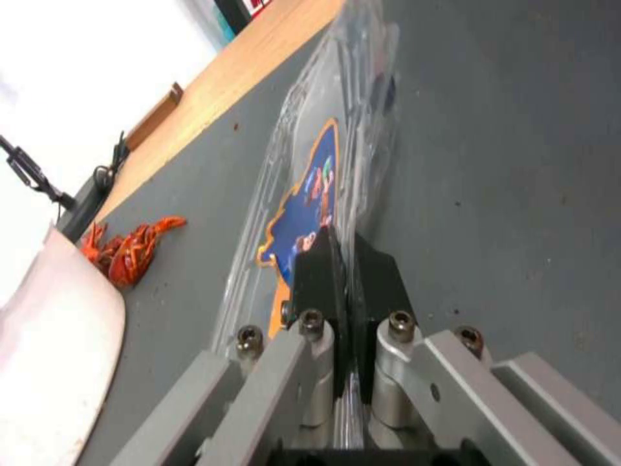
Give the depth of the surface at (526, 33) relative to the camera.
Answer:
Close to 171 mm.
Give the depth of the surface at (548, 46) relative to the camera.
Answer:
Close to 158 mm.
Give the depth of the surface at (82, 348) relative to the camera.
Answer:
Close to 247 mm.
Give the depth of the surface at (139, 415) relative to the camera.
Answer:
Close to 218 mm.
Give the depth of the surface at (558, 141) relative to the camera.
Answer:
Close to 133 mm.
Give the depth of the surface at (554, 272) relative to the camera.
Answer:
Close to 112 mm.
